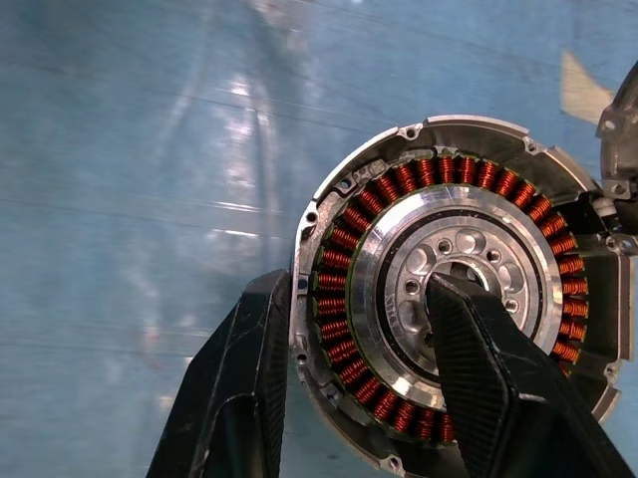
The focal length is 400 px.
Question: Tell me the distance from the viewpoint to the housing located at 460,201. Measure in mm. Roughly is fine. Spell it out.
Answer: one hundred six millimetres

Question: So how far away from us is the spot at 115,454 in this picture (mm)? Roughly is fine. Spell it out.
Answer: one hundred twelve millimetres

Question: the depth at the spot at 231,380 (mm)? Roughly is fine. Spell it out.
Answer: sixty-one millimetres

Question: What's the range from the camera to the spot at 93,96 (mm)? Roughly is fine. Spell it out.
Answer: one hundred twenty-six millimetres

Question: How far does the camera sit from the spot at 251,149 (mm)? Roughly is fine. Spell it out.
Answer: one hundred thirty-four millimetres

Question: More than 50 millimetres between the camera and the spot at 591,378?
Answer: yep

